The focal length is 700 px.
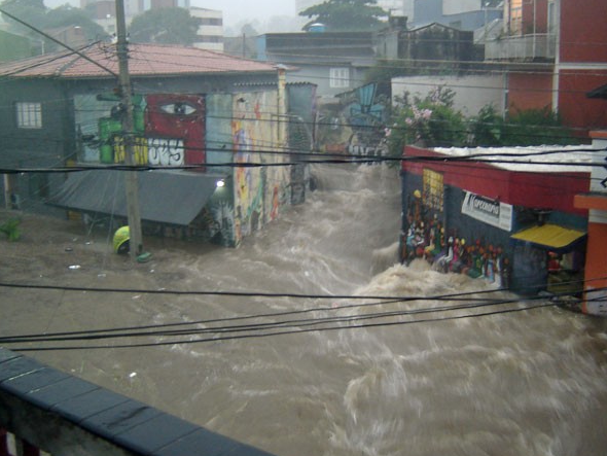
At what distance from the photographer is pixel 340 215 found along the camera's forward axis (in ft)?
75.8

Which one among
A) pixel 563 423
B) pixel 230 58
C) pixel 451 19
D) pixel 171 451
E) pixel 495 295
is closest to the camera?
pixel 171 451

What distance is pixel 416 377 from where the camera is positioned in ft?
37.2

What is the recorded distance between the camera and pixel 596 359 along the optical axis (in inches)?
446

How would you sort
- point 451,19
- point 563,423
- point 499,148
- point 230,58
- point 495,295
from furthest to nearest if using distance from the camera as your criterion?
1. point 451,19
2. point 230,58
3. point 499,148
4. point 495,295
5. point 563,423

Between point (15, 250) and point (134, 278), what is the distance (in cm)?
467

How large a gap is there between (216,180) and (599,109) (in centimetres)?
1144

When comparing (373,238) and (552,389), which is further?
(373,238)

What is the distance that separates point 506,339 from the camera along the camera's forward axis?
12219 millimetres

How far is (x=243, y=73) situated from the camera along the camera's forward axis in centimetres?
2627

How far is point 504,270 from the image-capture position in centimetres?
1367

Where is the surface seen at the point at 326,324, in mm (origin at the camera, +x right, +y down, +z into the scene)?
(446, 1864, 13514)

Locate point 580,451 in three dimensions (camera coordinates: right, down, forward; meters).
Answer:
(3.68, 2.96, 9.30)

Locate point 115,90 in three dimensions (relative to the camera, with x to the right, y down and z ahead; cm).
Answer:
(-441, -324, 1648)

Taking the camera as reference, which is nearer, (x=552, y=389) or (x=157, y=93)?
(x=552, y=389)

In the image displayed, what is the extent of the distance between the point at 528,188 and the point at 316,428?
632 cm

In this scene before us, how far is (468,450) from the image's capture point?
9.24 meters

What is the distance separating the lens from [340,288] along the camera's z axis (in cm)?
1680

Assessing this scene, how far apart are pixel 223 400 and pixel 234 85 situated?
1727cm

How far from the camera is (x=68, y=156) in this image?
72.5ft

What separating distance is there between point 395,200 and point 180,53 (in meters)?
11.1

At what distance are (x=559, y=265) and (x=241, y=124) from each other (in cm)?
1035

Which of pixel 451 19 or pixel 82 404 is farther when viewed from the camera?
pixel 451 19
